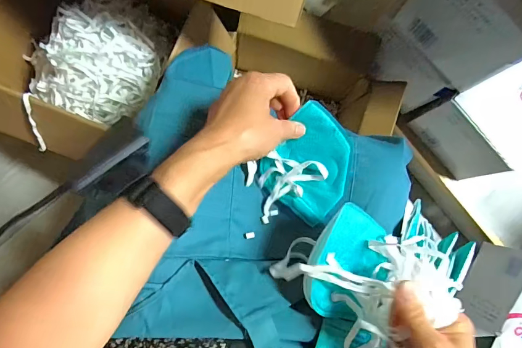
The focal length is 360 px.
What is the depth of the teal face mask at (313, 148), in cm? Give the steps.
Edge pixels: (313, 100), (313, 226)
True span ≈ 14.6 cm
Span in the image = 226 − 100 = 126 px
Depth = focal length × true span ÷ span in the image = 360 × 14.6 ÷ 126 = 41.7 cm
